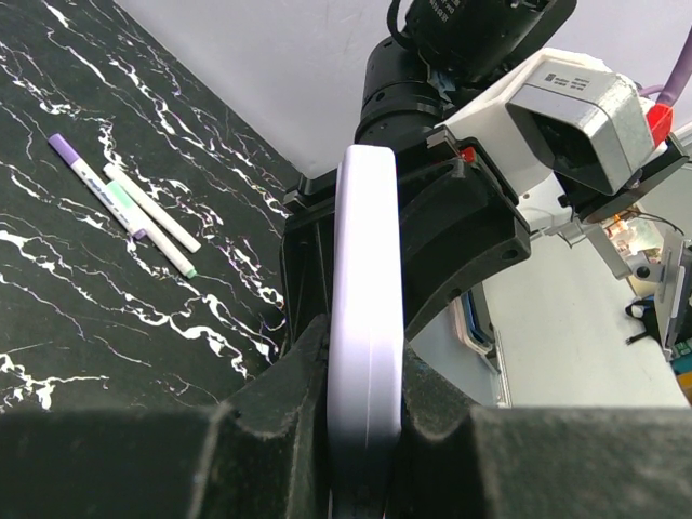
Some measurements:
Point column 687, row 387 and point column 158, row 302: which one is nearer to the camera?

point column 158, row 302

Does point column 522, row 361 or point column 351, row 236 sit farther from the camera?

point column 522, row 361

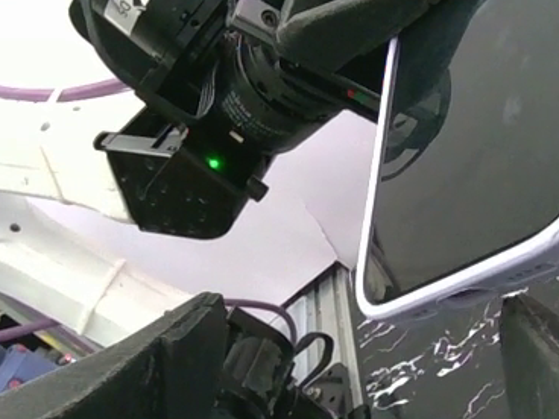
Point column 216, row 220 and point column 199, row 8: which one is nearer to the camera?

point column 199, row 8

Does point column 233, row 69 or point column 236, row 400 sit farther from the camera?

point column 236, row 400

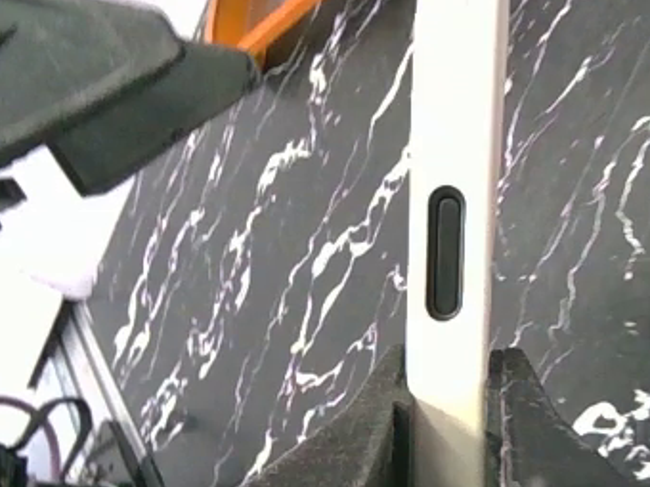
Point column 52, row 203 and point column 306, row 235: which one is nearer to the camera?

point column 306, row 235

Does point column 18, row 2 or point column 345, row 63 sit farther from the camera?

point column 345, row 63

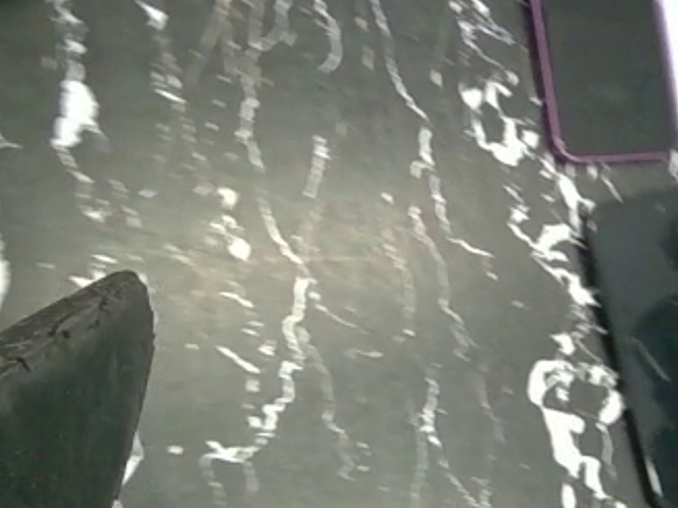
Point column 320, row 218 and point column 61, row 430: which one is nearer to the camera?

point column 61, row 430

